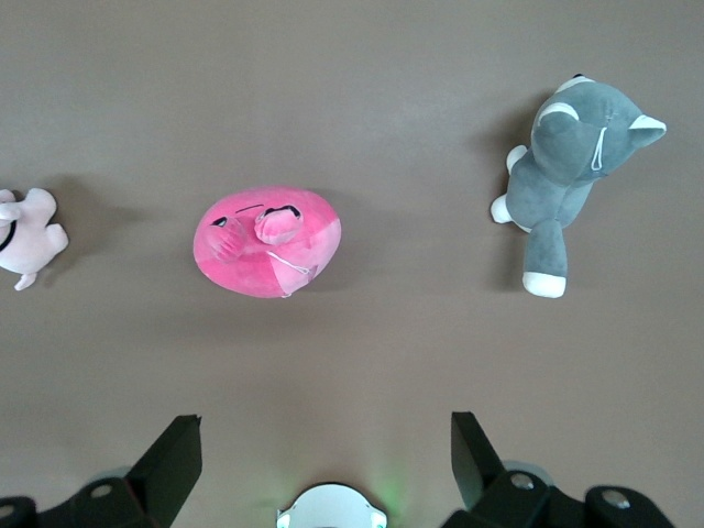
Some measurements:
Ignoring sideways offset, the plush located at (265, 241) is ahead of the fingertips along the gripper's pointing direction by 295 millimeters.
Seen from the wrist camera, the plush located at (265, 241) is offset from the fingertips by 80 millimeters to the left.
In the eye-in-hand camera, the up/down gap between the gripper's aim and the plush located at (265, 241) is 52 millimeters up.
